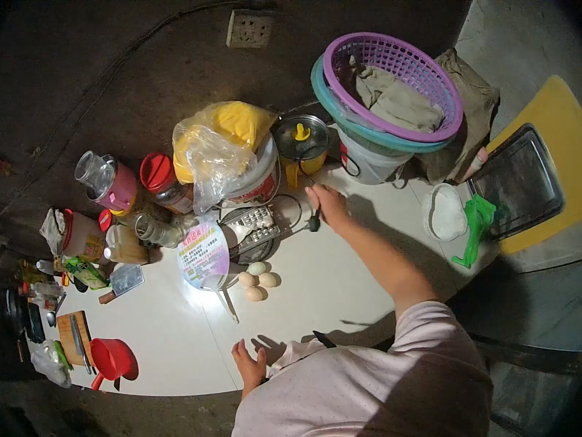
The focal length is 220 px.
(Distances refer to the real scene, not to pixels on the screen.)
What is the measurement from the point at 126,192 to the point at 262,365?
604 millimetres

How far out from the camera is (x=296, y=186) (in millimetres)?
652

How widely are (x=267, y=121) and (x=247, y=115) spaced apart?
2.16 inches

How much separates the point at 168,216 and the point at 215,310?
35.4cm

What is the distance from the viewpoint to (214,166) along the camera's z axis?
44.2 cm

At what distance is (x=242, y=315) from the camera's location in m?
0.60

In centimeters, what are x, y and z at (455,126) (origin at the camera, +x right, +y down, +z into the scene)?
(33.5, -18.3, 33.1)

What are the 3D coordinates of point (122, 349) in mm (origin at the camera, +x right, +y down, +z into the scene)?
(-629, 501, 546)

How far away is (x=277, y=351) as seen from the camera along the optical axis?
538 millimetres

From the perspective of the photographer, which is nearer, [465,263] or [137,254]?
[465,263]

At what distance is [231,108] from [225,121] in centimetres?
4.2

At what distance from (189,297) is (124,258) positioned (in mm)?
249

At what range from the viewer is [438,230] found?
23.18 inches

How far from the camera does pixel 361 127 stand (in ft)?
1.16

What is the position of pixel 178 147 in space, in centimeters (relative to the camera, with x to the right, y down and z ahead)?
(-24.5, -15.4, 42.2)

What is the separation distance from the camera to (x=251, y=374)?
43.2 cm

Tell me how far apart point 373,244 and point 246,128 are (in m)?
0.37

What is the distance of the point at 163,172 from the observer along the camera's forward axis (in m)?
0.53

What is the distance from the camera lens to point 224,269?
0.58 metres
